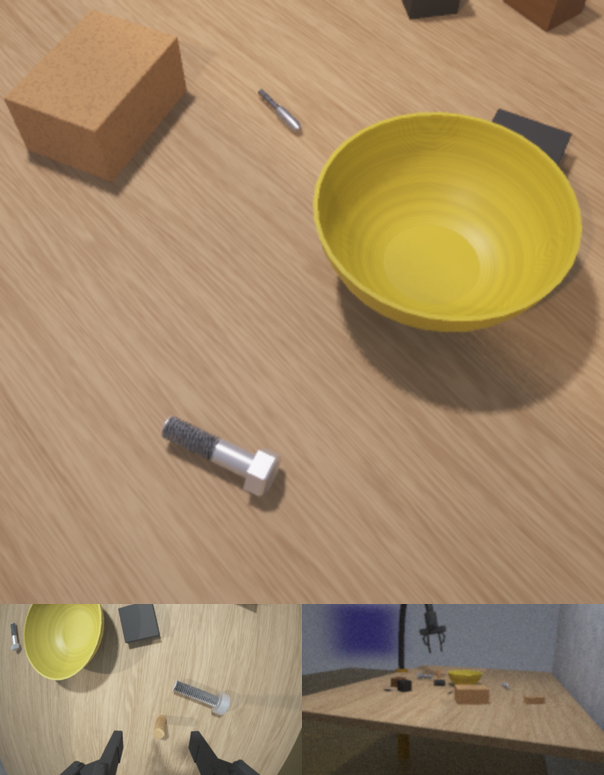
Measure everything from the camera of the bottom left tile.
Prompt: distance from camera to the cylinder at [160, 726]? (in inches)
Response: Its depth is about 9.7 inches.

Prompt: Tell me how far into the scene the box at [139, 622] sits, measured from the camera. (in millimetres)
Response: 241 millimetres.

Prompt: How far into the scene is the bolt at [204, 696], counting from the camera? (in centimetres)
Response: That's 25.0 centimetres.

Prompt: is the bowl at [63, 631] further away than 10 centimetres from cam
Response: Yes.

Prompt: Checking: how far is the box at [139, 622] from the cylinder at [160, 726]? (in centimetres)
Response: Close to 17.2 centimetres.

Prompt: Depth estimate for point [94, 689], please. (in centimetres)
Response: I'd estimate 30.3 centimetres.

